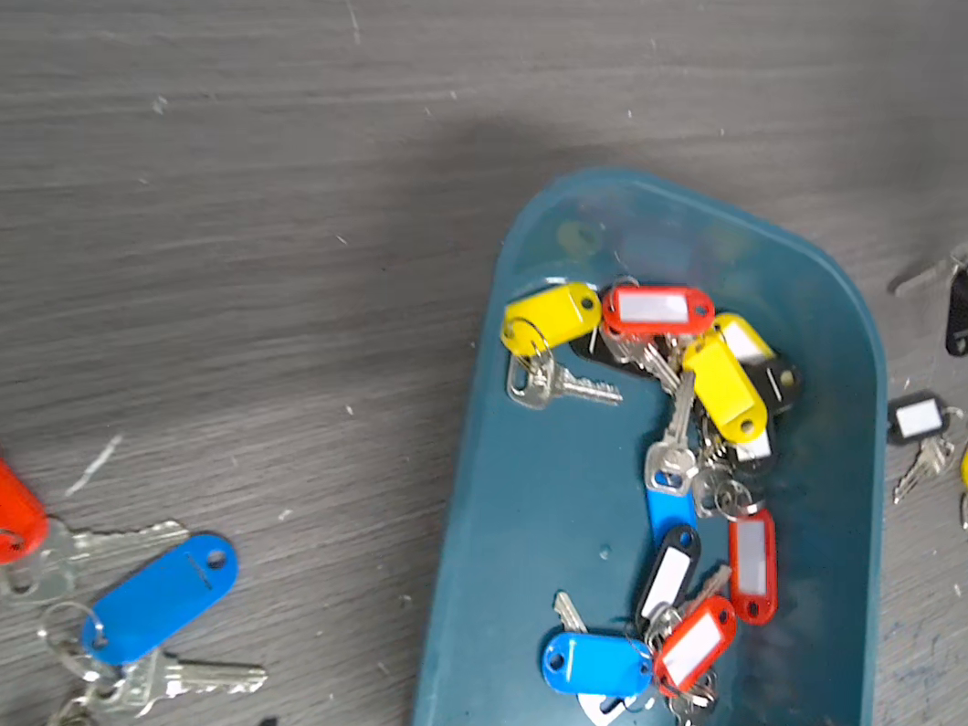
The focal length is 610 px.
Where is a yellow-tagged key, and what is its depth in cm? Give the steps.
Location: (727, 394)
Endpoints: (695, 341), (754, 440)
Span in the image = sqrt((754 - 695)^2 + (440 - 341)^2) = 115 px
Real span: about 4.9 cm
Distance from the camera = focal length * real span / span in the image = 610 * 4.9 / 115 = 26.0 cm
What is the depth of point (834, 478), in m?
0.249
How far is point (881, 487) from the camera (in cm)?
23.2
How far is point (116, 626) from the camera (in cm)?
19.7
